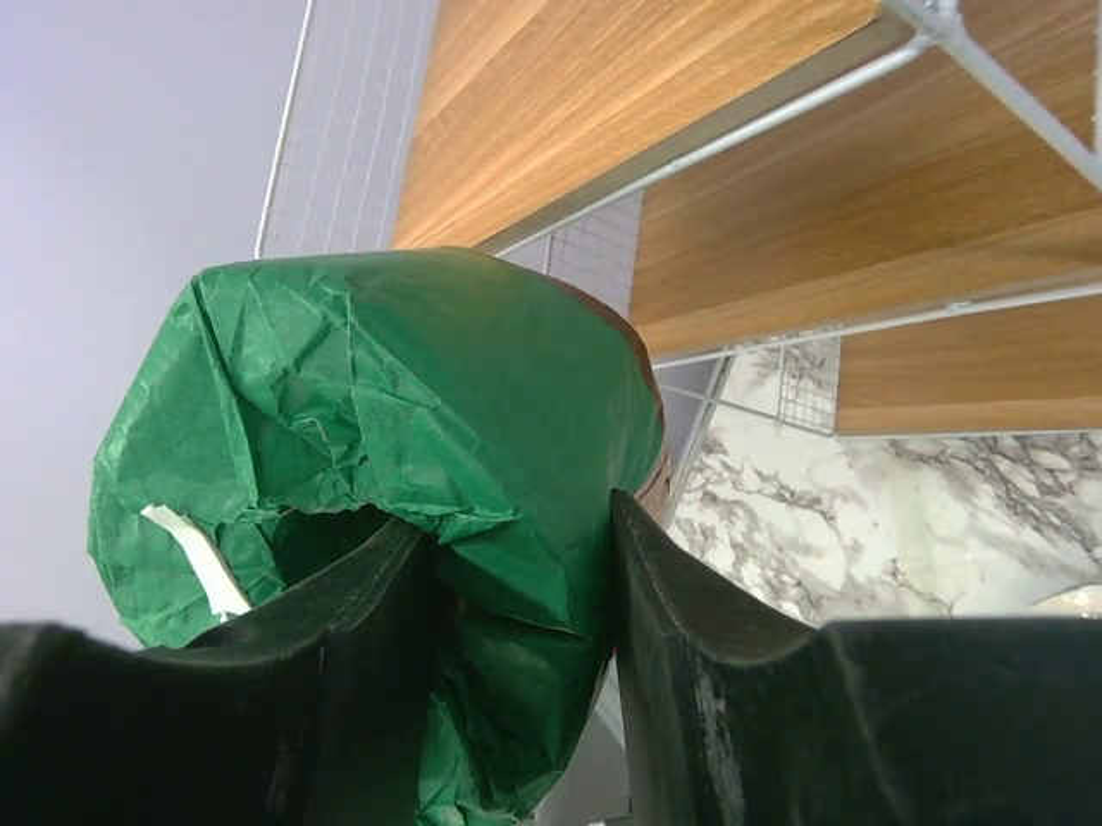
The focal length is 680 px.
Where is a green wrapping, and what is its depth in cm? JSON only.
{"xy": [434, 388], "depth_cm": 10.4}
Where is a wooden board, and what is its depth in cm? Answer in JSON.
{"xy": [908, 197], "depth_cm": 29.7}
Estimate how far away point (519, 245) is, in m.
0.264
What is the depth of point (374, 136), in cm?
37.5
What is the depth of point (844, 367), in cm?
58.6
